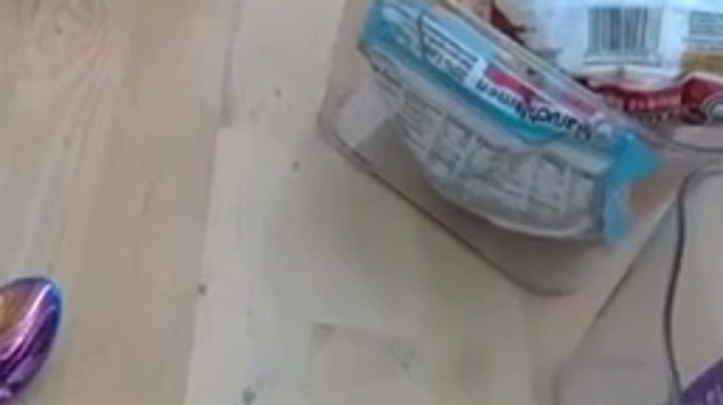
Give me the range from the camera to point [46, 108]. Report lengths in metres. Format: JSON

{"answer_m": 0.394}

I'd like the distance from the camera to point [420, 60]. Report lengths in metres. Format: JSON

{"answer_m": 0.371}

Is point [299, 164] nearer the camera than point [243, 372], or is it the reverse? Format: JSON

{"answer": "point [243, 372]"}

